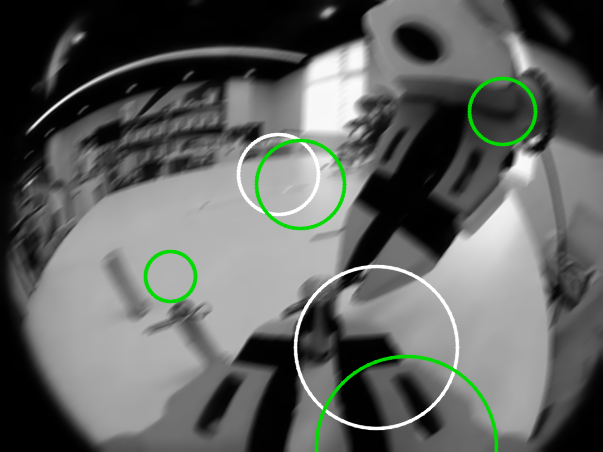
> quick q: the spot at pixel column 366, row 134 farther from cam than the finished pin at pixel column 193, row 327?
yes
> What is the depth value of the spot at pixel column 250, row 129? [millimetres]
3204
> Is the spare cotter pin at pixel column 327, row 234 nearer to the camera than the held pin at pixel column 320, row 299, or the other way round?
held pin
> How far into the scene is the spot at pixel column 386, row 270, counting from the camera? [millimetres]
90
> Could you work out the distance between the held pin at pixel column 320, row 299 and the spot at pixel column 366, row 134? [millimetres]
722
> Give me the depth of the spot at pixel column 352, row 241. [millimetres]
110
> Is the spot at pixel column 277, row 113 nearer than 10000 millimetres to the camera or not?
yes
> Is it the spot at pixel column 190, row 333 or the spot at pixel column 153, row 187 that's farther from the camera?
spot at pixel column 153, row 187
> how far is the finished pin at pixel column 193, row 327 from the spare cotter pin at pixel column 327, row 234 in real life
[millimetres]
227
